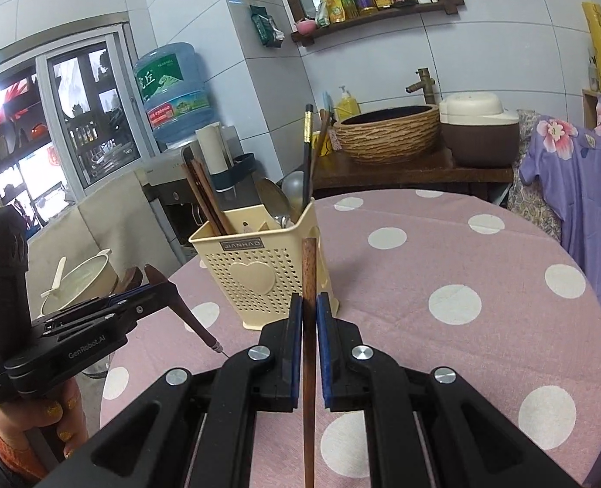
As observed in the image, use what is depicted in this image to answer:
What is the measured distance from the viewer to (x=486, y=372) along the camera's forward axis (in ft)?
0.641

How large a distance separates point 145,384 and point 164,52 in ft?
3.270

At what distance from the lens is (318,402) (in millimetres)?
240

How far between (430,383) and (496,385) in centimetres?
21.2

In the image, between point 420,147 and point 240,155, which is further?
point 240,155

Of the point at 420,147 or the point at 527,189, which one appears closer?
the point at 527,189

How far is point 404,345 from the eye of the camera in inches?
10.48

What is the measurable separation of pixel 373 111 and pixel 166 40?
101.5 cm

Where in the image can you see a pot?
(87,278)

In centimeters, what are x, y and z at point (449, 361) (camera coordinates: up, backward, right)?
(-12.3, -22.7, 15.2)

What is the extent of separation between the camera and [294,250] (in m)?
0.255

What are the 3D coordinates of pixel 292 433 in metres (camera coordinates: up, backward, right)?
(-0.186, -0.215, -0.009)

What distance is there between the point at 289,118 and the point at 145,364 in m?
0.986

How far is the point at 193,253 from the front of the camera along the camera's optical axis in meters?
1.106

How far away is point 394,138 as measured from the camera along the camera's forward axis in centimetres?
69.7

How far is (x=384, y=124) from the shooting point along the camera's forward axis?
2.231 ft

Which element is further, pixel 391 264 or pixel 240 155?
pixel 240 155

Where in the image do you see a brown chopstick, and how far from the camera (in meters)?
[309,343], 0.118 meters

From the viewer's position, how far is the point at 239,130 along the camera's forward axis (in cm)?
98.0
